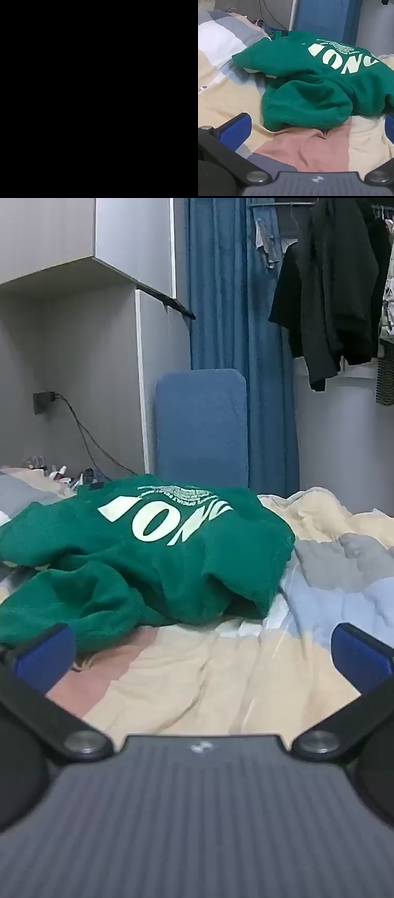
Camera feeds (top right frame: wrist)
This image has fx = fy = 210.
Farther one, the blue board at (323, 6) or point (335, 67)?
The blue board at (323, 6).
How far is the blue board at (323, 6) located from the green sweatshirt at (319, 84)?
122.6 centimetres.
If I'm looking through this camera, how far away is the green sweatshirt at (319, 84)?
54.3 centimetres.
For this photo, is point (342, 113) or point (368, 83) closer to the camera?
Point (342, 113).
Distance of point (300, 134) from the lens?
44.9 centimetres.
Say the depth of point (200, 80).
58.7 centimetres.
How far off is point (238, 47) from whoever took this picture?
75.9 centimetres.
